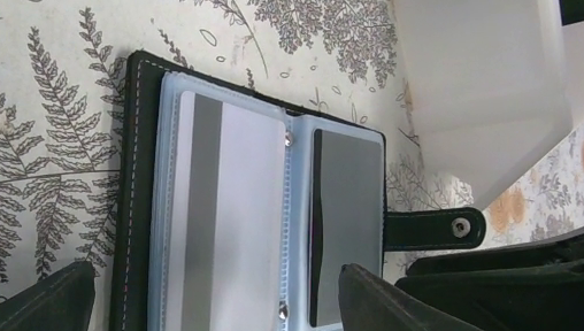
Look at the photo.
[request] The surface at (23, 222) is how far from the camera?
[reply] Around 12.9 centimeters
[request] The surface at (152, 228) is how far from the camera?
[reply] Around 15.2 centimeters
[request] The surface at (81, 289) is how far from the camera?
[reply] Around 12.9 centimeters
